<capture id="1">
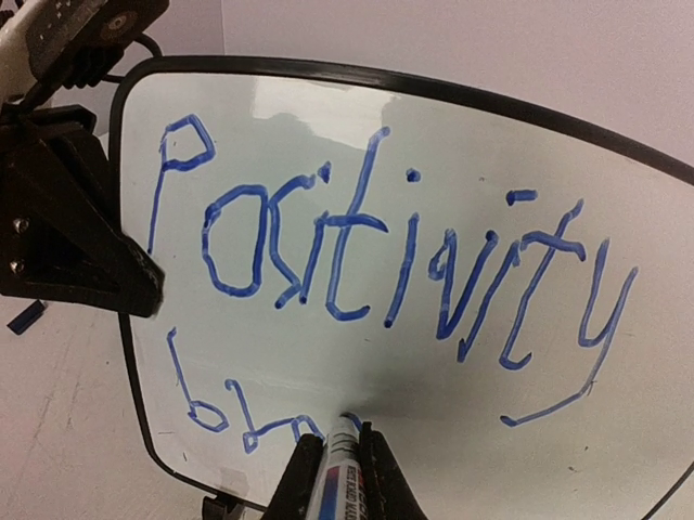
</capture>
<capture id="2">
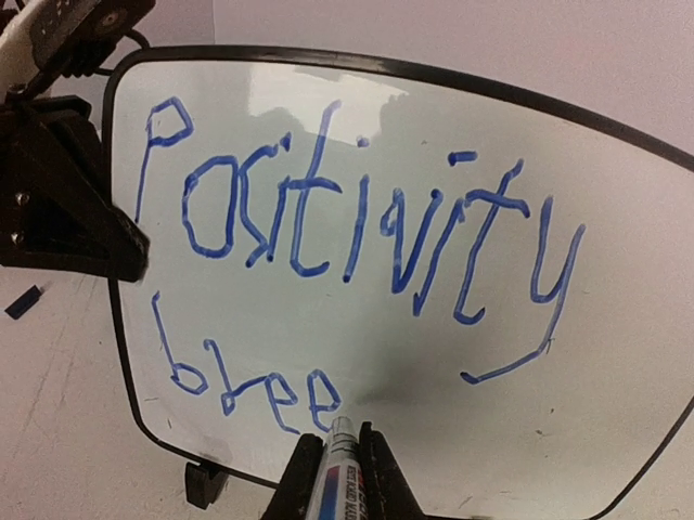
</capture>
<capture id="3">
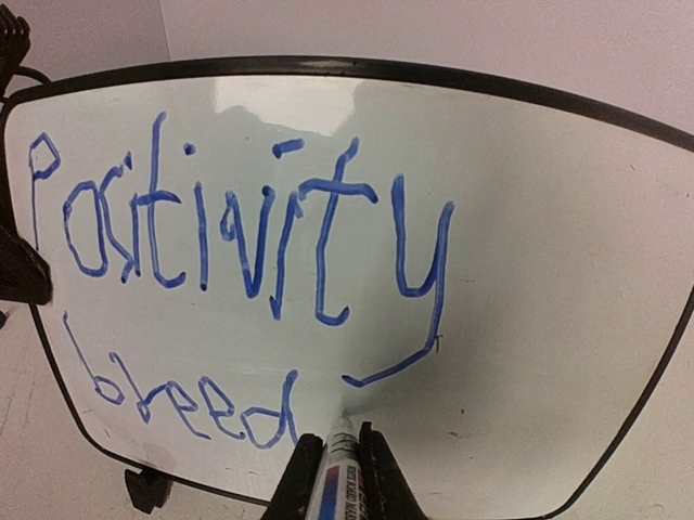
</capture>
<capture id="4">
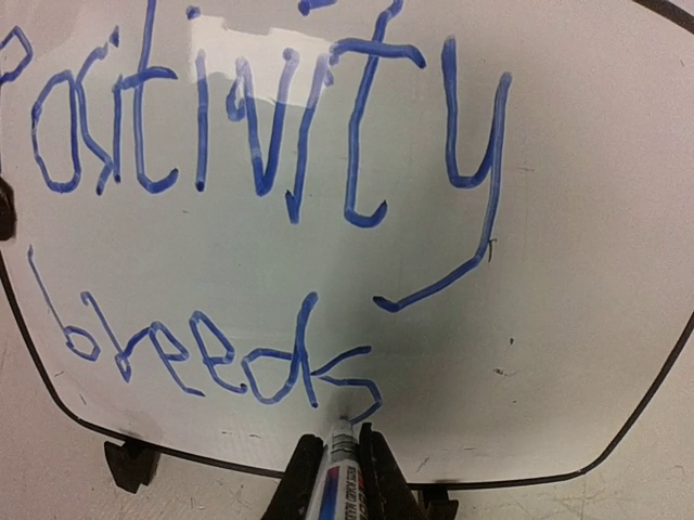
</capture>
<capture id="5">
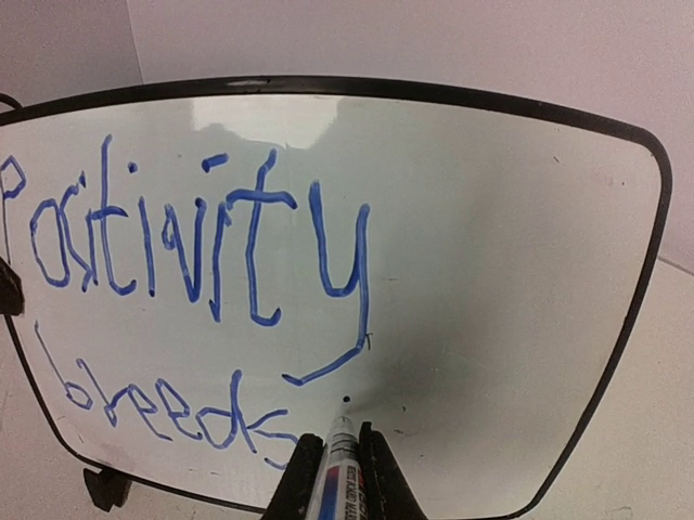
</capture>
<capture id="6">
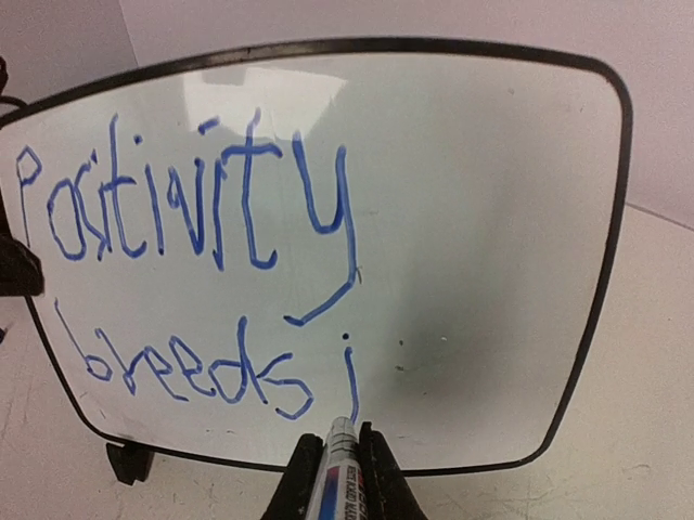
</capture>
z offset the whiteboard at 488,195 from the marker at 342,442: 1.9 inches
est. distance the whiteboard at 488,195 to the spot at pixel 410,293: 2.0 inches
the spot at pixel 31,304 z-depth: 7.1 inches
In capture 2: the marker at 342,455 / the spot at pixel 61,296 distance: 13.2 inches
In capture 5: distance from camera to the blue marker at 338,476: 2.8 inches
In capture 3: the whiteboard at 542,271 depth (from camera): 4.4 inches
